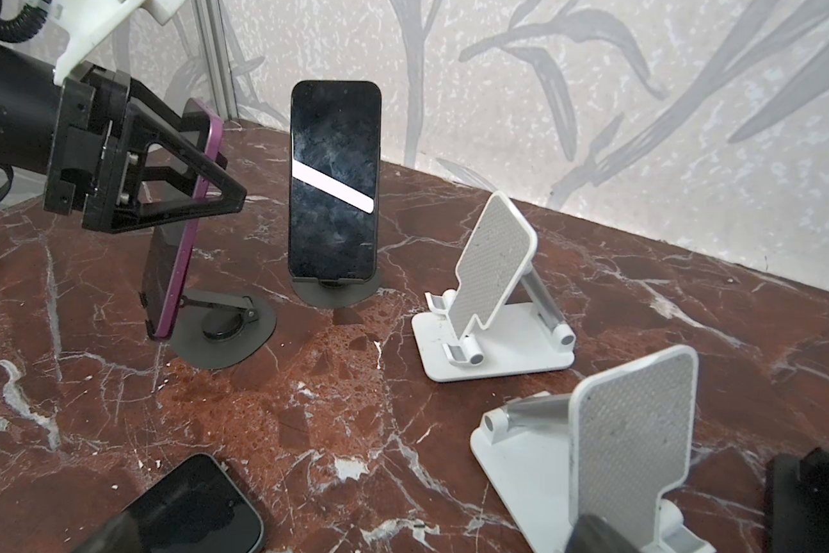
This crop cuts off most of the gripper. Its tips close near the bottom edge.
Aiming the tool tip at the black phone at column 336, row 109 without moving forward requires 1 centimetre left and 5 centimetres up.
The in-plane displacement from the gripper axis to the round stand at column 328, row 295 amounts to 2 centimetres left and 9 centimetres down.
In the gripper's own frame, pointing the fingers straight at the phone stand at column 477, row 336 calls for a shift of 9 centimetres right and 8 centimetres down.
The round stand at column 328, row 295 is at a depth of 39 centimetres.
